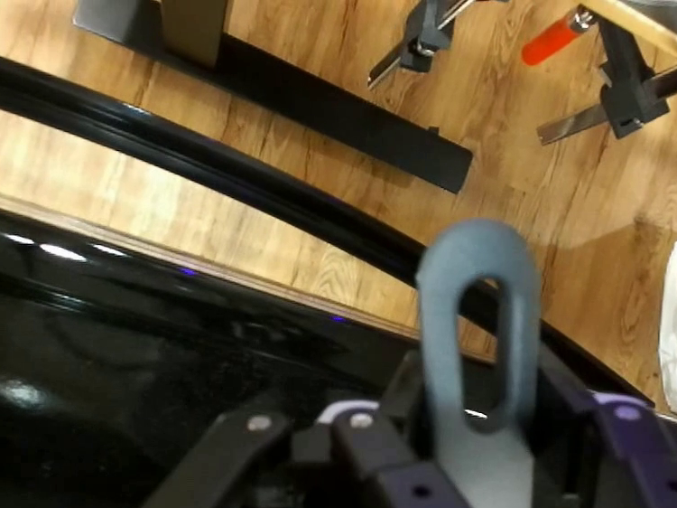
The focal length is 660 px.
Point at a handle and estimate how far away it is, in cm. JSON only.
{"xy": [484, 479], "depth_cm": 15.5}
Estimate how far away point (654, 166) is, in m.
1.368
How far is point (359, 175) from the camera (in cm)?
120.6
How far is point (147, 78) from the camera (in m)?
1.101
